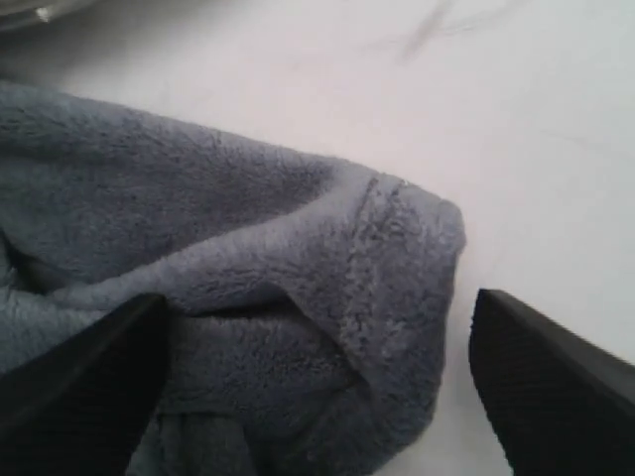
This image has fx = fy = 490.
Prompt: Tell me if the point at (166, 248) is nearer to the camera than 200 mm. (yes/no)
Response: yes

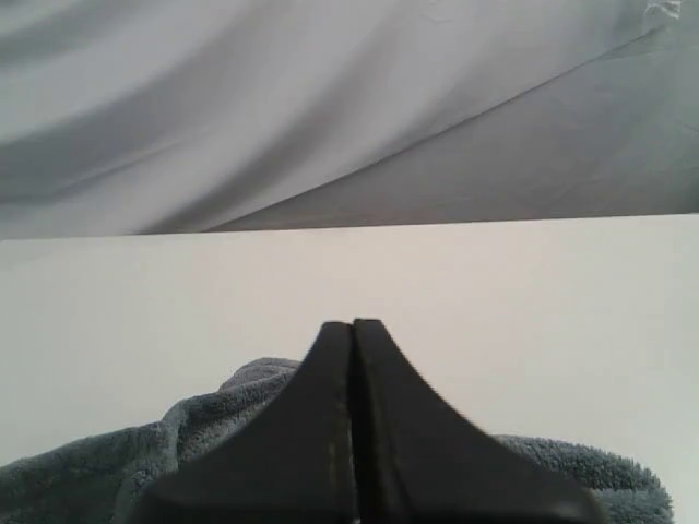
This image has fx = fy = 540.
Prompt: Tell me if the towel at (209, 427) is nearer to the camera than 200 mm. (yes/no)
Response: no

